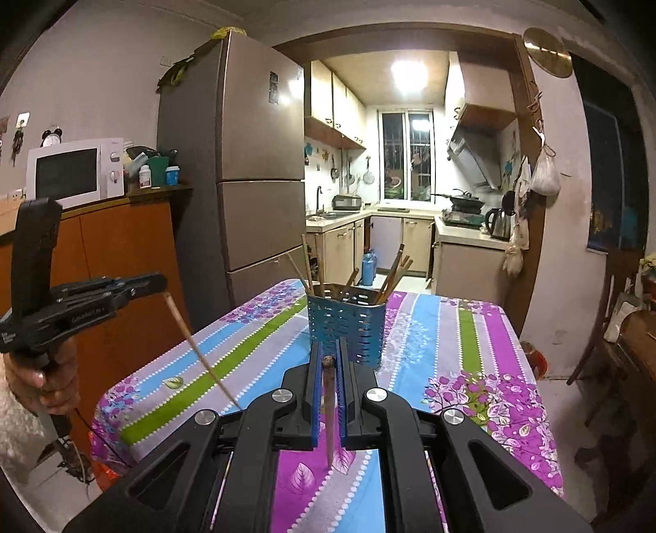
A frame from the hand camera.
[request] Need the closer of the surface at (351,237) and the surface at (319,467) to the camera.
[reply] the surface at (319,467)
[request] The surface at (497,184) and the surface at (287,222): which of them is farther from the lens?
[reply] the surface at (497,184)
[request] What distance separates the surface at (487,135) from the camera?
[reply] 153.4 cm
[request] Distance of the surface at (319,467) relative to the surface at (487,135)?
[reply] 235.4 cm
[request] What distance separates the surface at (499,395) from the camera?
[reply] 32.7 cm
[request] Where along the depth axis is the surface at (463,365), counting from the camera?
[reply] 42.4 cm
